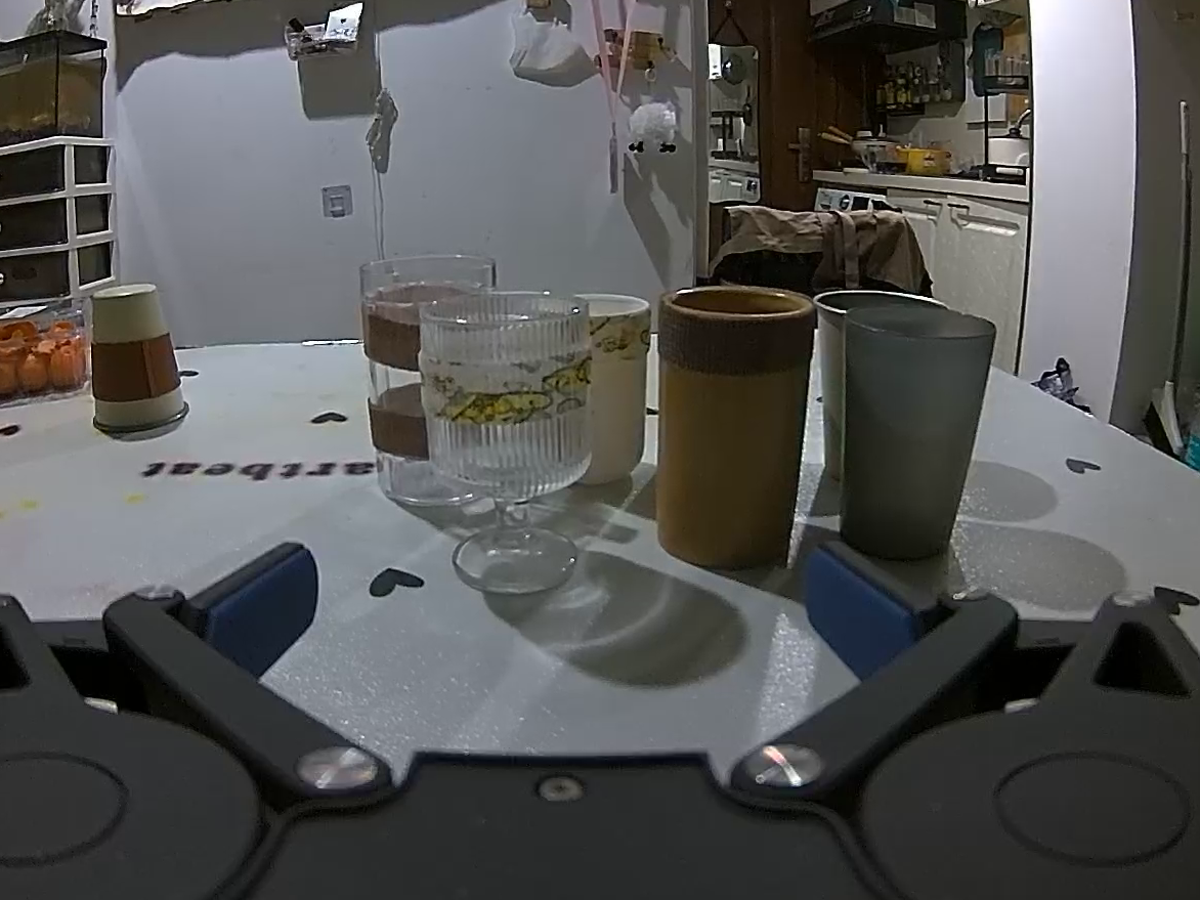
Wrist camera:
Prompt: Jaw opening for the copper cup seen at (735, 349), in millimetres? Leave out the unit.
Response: 65

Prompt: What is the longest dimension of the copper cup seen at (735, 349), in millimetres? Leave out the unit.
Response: 135

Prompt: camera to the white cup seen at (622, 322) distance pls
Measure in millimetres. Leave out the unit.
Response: 404

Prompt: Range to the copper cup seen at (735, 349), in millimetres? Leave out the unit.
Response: 312

